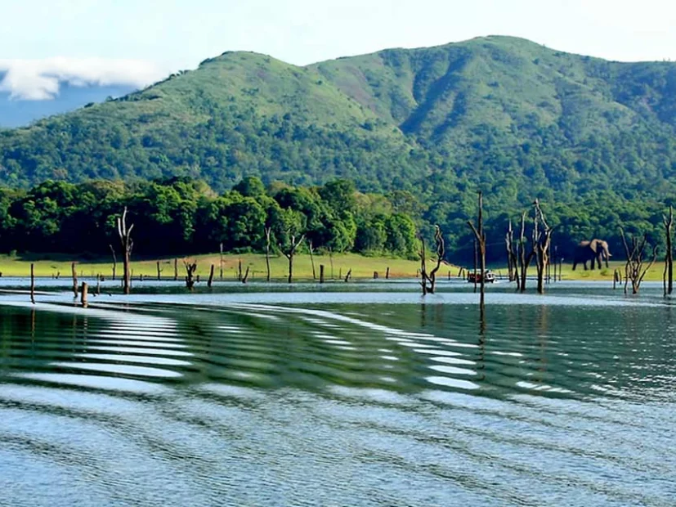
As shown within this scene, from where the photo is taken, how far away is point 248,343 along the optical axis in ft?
149

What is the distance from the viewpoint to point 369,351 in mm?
42842

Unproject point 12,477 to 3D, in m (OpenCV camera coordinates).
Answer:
(-6.12, 4.20, 20.96)

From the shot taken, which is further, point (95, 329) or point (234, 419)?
point (95, 329)

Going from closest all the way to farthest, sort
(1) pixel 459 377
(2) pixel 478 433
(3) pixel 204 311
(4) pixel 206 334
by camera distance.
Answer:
(2) pixel 478 433 → (1) pixel 459 377 → (4) pixel 206 334 → (3) pixel 204 311

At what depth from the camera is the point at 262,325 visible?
55.8 meters

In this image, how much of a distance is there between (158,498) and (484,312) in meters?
50.8

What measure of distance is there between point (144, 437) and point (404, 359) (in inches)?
650

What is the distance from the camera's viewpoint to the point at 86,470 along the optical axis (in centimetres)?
2149

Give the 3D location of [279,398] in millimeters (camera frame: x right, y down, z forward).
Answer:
(-1553, 3884, 29831)

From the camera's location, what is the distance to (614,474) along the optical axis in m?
21.3

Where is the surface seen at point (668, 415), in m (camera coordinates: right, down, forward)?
(8.22, 4.02, 27.73)

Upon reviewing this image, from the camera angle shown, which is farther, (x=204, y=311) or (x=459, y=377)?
(x=204, y=311)

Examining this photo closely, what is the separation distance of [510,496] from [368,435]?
567 centimetres

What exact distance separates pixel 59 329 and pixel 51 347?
31.9 feet

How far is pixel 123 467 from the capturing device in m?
21.8

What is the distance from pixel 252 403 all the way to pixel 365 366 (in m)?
9.00

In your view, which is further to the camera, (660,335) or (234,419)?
(660,335)

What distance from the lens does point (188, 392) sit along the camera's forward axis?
30.9 meters

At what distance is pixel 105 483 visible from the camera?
20.6m

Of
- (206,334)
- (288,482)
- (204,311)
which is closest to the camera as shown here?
(288,482)

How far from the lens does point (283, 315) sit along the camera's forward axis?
64.9 meters

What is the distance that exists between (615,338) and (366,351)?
13.2m
